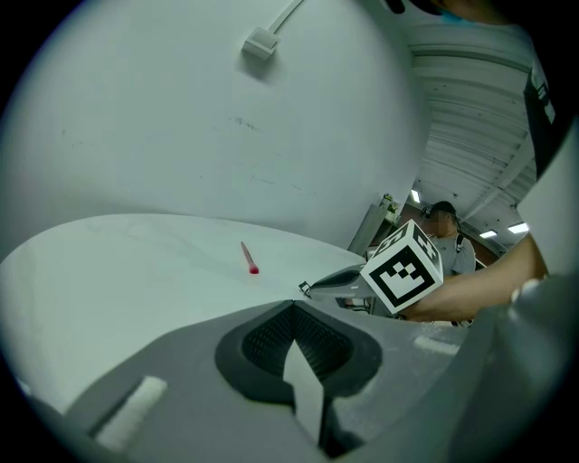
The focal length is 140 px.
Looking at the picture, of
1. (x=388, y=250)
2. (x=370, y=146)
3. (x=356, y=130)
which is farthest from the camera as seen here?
(x=370, y=146)

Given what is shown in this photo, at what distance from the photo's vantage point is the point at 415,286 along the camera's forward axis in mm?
100

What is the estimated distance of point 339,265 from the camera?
0.46 meters

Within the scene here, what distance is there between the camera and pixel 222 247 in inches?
12.11

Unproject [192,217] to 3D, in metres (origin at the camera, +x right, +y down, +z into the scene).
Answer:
(-0.310, -0.046, 0.365)

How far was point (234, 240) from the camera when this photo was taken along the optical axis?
35.3 centimetres

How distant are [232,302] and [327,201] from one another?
60.1 centimetres

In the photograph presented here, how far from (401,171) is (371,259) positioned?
1.38 meters

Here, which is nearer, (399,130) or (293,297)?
(293,297)

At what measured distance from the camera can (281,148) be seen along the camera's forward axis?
423 mm

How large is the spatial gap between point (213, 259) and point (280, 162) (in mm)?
376

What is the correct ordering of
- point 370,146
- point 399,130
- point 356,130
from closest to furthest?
point 356,130, point 370,146, point 399,130

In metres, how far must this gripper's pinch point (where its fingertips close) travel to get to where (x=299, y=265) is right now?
0.26

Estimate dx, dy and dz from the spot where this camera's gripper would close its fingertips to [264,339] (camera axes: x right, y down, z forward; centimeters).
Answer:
(-2.5, 1.3, -4.0)

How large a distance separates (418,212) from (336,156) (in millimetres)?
4645

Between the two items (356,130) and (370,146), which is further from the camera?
(370,146)

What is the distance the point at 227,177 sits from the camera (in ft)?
1.25

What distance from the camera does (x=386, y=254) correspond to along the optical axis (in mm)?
118

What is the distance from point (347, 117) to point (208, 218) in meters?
0.70

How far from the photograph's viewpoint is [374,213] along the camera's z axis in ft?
2.98

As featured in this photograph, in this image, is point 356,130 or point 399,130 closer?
point 356,130

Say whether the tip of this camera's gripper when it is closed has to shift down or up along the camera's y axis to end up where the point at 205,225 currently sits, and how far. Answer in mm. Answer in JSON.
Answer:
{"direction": "up", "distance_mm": 73}

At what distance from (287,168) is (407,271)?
18.58 inches

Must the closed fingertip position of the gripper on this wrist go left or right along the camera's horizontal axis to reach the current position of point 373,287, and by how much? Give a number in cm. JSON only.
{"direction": "right", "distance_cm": 7.7}

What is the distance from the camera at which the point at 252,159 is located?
15.50 inches

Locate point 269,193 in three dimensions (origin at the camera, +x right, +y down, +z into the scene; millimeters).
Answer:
(-86, -143, 481)

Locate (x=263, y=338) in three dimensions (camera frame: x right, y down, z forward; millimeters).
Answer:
(-18, 65, 70)
